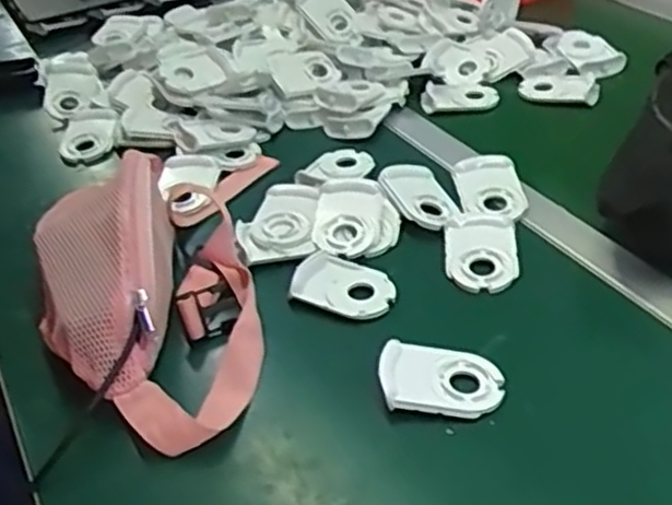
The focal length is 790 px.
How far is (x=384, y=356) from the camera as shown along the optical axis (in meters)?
0.555

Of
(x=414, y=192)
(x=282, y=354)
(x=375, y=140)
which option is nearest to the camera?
(x=282, y=354)

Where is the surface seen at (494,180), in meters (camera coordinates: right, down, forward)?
(0.148, -0.067, 0.737)

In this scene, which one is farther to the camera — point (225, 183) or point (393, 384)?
point (225, 183)

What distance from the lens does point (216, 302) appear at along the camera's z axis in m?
0.613

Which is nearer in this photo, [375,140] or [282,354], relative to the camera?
[282,354]

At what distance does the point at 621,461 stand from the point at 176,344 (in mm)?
321

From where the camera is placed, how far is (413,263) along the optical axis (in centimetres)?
67.5

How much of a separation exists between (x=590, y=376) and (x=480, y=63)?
19.95 inches

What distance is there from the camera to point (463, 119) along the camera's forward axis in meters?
0.910

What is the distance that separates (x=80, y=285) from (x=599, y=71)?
2.158 ft

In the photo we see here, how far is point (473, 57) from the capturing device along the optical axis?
965 millimetres

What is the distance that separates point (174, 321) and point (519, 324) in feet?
0.870

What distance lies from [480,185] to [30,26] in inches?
28.75

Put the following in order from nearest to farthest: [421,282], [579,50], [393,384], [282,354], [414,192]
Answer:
[393,384] < [282,354] < [421,282] < [414,192] < [579,50]

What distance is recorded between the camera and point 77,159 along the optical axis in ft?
2.721

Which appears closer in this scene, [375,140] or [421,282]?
[421,282]

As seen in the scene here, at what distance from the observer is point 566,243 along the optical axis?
69.5cm

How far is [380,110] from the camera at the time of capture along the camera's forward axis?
2.888 ft

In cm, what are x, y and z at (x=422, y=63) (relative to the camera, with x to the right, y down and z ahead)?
(10.3, -22.6, 94.7)

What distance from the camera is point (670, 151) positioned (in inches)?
24.26

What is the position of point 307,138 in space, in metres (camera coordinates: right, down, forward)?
(-0.031, -0.125, 0.864)

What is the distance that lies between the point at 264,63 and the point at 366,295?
41.5 cm
